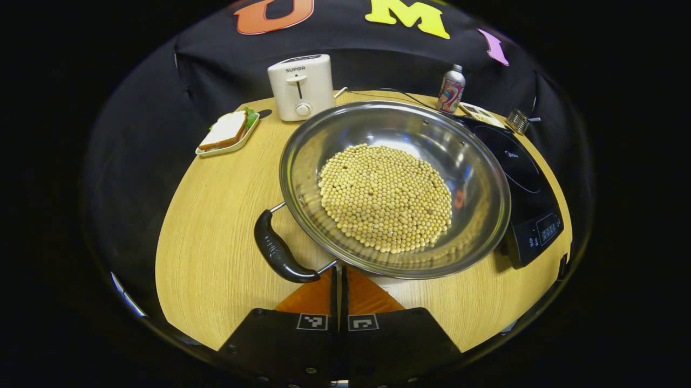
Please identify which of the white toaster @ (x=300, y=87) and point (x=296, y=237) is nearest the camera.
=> Pretty sure it's point (x=296, y=237).
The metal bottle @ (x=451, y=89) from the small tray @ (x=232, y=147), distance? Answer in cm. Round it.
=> Around 53 cm, point to point.
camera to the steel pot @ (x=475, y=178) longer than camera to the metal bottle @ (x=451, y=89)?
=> no
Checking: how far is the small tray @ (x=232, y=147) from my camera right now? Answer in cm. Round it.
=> About 27 cm from the camera.
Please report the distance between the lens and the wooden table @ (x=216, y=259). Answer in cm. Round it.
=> I'd say 17 cm.
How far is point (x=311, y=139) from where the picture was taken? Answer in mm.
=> Point (x=311, y=139) sits about 210 mm away.
